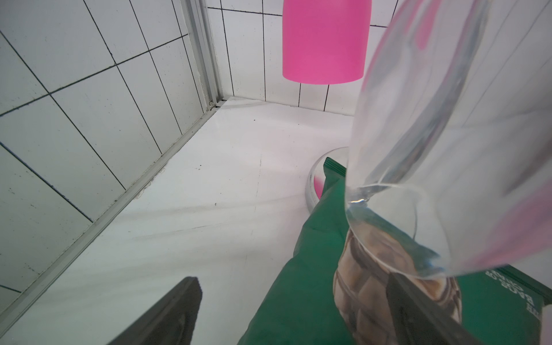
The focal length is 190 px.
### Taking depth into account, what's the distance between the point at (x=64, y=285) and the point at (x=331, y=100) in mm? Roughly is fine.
405

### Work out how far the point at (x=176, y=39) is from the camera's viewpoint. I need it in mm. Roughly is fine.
337

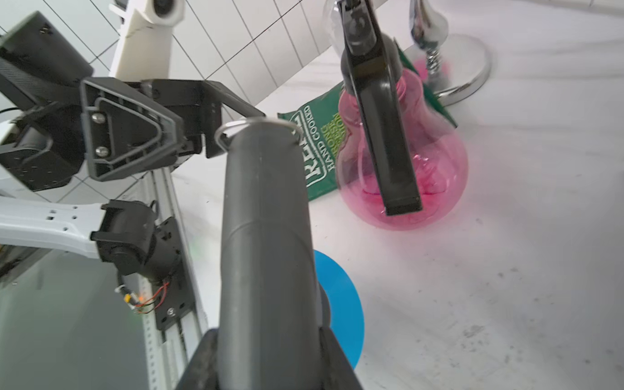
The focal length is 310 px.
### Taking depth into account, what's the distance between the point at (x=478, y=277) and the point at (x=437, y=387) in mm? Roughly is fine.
111

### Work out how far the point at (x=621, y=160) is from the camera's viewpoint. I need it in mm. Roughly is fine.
373

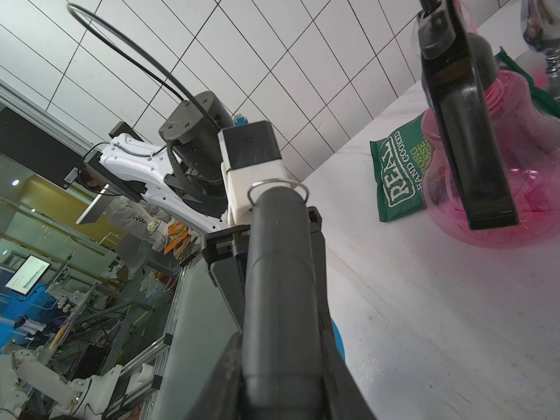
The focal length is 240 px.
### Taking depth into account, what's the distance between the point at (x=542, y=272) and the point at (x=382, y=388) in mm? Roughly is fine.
215

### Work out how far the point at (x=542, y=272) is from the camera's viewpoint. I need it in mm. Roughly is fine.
250

